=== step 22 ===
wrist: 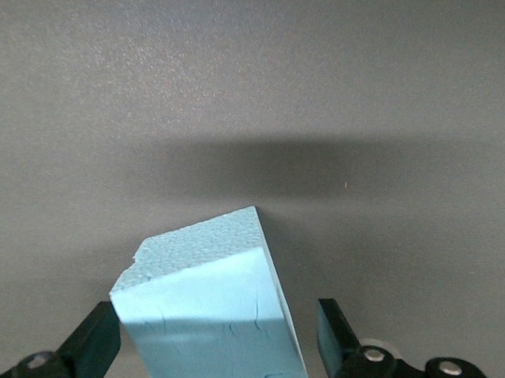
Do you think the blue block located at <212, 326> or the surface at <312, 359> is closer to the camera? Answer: the blue block located at <212, 326>
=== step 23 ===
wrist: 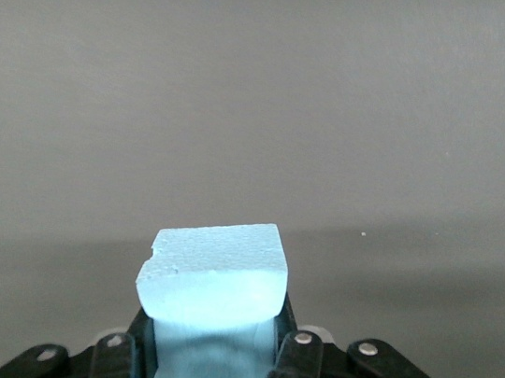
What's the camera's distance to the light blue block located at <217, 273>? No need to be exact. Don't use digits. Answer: twelve centimetres
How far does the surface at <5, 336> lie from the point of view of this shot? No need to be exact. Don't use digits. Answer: thirty-seven centimetres
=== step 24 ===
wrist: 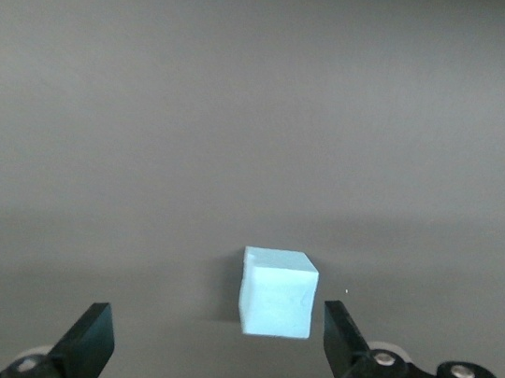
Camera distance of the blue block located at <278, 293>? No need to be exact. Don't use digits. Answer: thirty centimetres
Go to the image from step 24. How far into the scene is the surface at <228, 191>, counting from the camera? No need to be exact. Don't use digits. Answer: thirty-six centimetres
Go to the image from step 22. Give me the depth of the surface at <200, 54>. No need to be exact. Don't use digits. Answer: sixteen centimetres
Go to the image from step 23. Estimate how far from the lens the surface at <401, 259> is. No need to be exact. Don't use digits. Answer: thirty-seven centimetres
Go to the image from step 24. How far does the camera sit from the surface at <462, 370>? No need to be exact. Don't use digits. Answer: ten centimetres
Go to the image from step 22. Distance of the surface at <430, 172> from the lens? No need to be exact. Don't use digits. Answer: eighteen centimetres
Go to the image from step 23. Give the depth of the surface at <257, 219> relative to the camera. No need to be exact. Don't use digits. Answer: thirty-six centimetres
